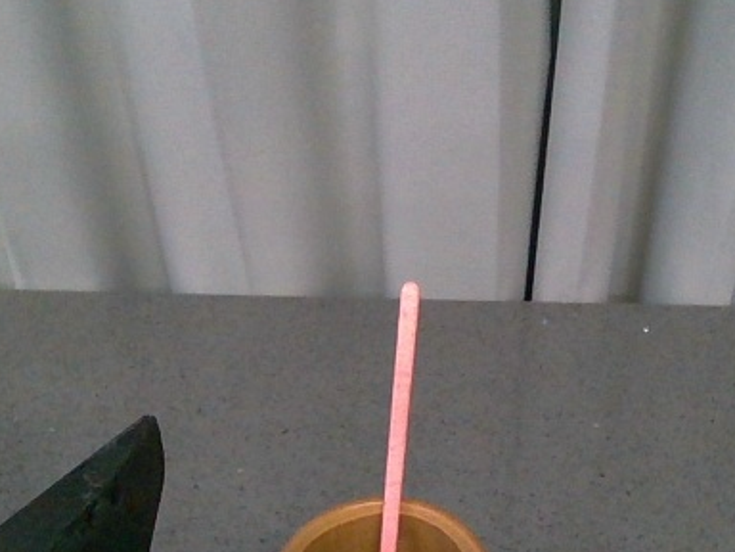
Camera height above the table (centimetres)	35.8
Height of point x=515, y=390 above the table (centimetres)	0.0
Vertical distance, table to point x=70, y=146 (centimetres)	13.6
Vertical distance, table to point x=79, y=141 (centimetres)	13.7
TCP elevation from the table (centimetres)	28.8
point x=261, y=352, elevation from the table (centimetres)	0.0
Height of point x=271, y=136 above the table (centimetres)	14.8
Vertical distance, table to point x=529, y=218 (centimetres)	6.9
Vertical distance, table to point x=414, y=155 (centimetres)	13.2
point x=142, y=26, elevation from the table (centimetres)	23.5
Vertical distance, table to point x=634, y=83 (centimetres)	18.6
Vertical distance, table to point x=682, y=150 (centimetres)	13.1
